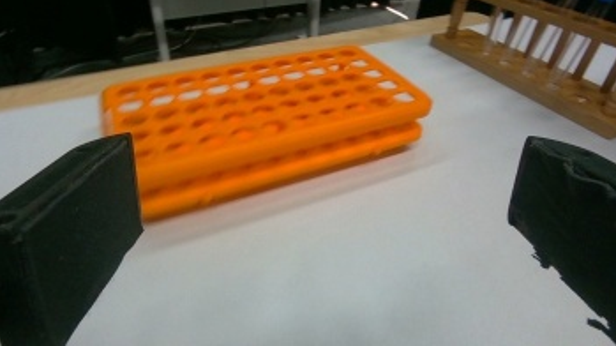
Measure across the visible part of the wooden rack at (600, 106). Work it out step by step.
Real size ≈ 9.0 cm
Edge pixels: (536, 99), (563, 9)
Size in the image = √((563 - 536)² + (99 - 9)²) = 94 px
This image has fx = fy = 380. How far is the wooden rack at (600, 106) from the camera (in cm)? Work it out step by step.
Depth = focal length · real size / size in the image = 380 · 9.0 / 94 = 36.4 cm
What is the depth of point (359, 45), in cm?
57.0
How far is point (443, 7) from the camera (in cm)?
149.5
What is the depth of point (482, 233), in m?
0.257
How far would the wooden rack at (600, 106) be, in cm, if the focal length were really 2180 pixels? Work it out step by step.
Depth = focal length · real size / size in the image = 2180 · 9.0 / 94 = 208.7 cm
